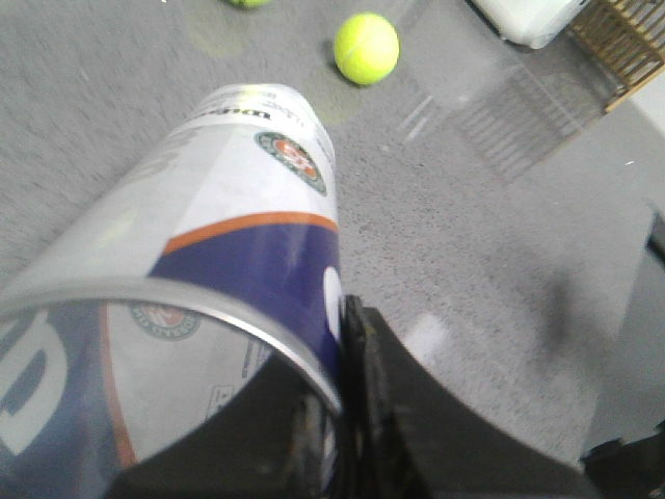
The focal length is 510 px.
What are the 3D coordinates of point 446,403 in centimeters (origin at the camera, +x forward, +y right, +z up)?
(7.8, 1.7, -2.7)

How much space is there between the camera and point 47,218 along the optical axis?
276mm

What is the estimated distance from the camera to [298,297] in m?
0.10

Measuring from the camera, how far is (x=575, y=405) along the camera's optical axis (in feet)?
1.46

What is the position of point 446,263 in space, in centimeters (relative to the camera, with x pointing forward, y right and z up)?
(45.6, 10.1, -3.3)

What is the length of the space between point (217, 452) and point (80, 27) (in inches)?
15.13

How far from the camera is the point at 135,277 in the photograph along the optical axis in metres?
0.09

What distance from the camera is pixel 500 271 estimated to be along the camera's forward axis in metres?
0.50

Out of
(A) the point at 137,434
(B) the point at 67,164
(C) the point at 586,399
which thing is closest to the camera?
(A) the point at 137,434

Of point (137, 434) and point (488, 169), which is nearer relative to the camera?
point (137, 434)

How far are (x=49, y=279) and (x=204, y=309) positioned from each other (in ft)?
0.09

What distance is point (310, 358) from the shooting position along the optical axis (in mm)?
93

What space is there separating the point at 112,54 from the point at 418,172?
0.971ft

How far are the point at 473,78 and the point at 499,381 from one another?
1.629 feet

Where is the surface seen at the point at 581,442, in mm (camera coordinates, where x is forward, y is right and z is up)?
(422, 204, -177)

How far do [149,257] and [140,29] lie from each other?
0.36 metres

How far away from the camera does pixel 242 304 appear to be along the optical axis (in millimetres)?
91

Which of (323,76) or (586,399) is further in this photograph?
(323,76)

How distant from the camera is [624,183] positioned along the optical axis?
886 millimetres

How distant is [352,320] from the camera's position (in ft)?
0.38

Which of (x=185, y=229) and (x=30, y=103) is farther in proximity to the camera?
(x=30, y=103)

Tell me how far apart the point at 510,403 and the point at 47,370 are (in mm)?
359

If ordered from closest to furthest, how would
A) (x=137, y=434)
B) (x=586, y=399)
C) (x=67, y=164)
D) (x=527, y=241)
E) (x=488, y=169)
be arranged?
(x=137, y=434)
(x=67, y=164)
(x=586, y=399)
(x=527, y=241)
(x=488, y=169)
